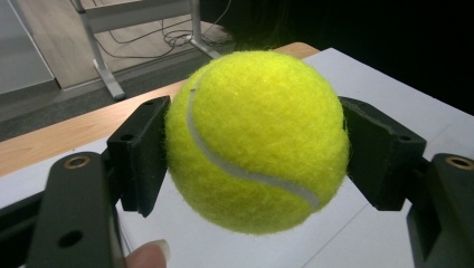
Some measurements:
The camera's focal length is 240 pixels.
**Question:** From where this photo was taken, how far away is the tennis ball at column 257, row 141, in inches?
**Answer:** 3.1

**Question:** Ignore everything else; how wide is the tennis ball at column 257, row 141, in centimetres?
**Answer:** 7.0

